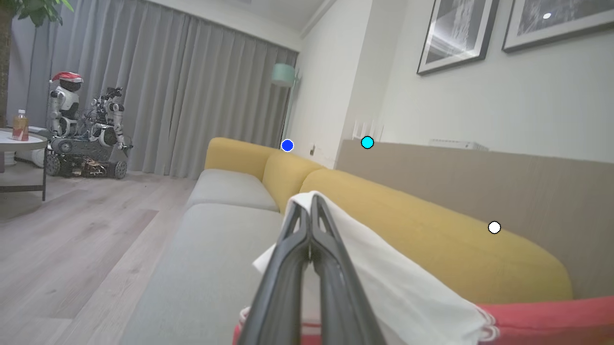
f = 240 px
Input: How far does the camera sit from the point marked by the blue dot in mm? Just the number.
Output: 3065
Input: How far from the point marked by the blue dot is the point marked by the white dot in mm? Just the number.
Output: 2683
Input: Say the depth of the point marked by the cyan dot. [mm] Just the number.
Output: 1397
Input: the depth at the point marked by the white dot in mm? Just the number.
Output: 545
